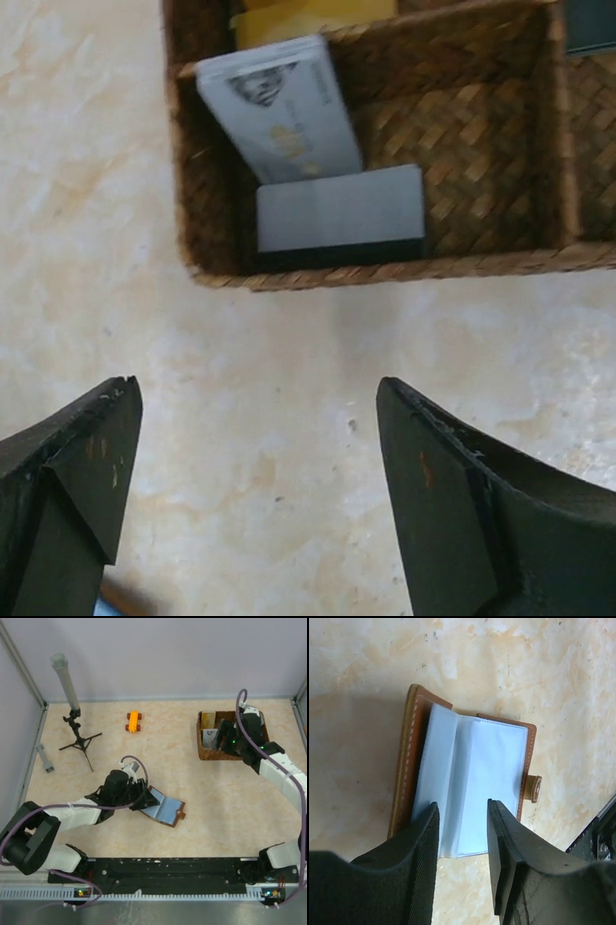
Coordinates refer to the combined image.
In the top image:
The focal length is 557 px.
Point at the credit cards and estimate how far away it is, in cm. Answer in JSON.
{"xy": [341, 212], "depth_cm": 28.6}
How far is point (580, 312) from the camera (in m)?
0.26
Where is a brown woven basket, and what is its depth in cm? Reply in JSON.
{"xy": [494, 263], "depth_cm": 20.2}
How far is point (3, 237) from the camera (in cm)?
36.3
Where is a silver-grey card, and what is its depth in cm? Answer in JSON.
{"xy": [283, 110], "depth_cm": 24.0}
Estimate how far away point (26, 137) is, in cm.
35.7
